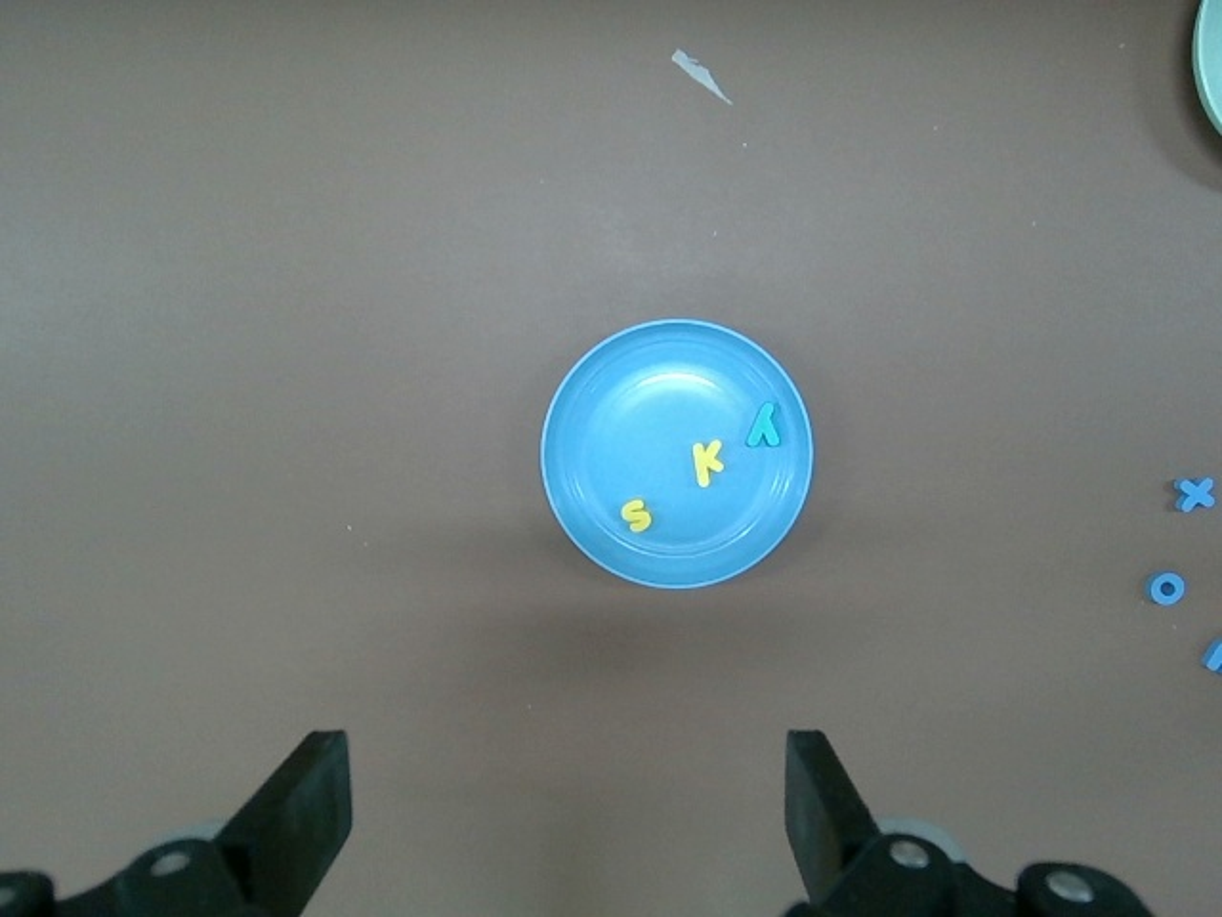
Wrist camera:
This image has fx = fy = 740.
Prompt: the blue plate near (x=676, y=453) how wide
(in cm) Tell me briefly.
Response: It's about 19.6 cm across.

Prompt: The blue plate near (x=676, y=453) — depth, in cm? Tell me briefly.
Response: The camera is 55.6 cm from the blue plate near (x=676, y=453).

